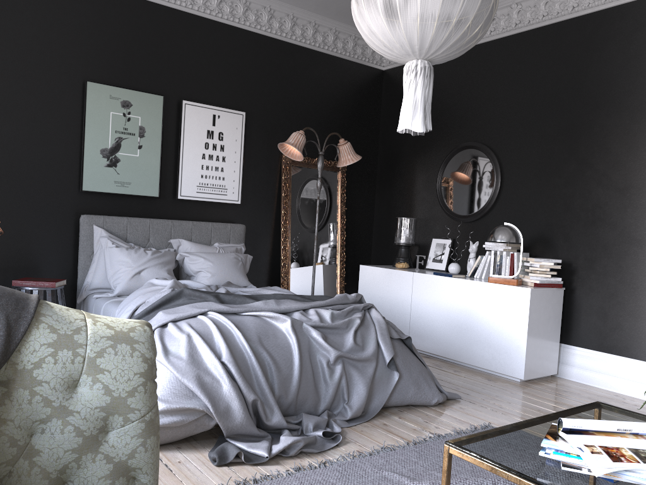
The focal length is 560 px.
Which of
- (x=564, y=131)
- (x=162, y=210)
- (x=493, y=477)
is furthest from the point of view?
(x=162, y=210)

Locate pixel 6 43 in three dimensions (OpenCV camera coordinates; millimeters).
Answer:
(-2841, -1882, 5023)

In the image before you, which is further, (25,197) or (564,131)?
(564,131)

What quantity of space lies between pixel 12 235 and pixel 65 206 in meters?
0.53

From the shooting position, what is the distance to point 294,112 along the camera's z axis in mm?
6877

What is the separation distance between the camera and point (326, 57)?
7102mm

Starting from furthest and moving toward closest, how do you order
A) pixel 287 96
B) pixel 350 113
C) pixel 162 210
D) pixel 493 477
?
1. pixel 350 113
2. pixel 287 96
3. pixel 162 210
4. pixel 493 477

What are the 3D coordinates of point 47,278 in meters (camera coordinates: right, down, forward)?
(-2.64, 0.23, 5.36)

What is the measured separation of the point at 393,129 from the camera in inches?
295

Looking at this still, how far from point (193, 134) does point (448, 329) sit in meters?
3.43

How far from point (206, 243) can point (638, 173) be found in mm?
4282

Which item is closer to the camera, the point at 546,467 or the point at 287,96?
the point at 546,467

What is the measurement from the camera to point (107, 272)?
5.18m

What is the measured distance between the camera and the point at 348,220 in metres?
7.51

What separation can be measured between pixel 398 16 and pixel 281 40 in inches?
168

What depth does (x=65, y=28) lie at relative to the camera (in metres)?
5.30

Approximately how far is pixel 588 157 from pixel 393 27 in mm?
3334

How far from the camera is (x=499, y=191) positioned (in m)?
6.11

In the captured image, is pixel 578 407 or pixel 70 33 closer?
pixel 578 407

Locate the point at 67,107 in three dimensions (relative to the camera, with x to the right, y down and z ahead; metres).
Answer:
(-2.45, -1.40, 5.36)

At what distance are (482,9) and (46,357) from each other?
2492 mm

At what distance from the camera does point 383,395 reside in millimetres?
4044

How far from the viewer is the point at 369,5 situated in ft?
9.29
